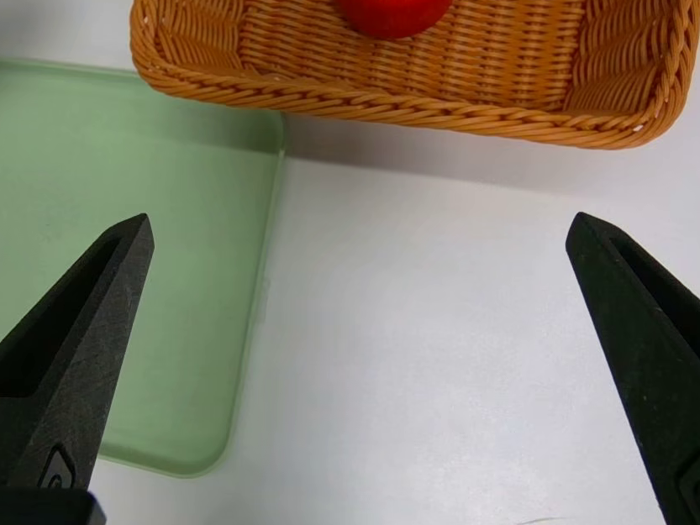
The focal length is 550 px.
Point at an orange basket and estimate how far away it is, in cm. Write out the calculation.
Position in the image: (408, 108)
Edge pixels: (131, 49), (697, 49)
Size in the image = 697 - 131 = 566 px
True size ≈ 29.1 cm
Depth = focal length * true size / size in the image = 550 * 29.1 / 566 = 28.3 cm
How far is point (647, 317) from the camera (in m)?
0.08
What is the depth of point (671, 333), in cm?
7.9
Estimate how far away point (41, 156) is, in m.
0.41
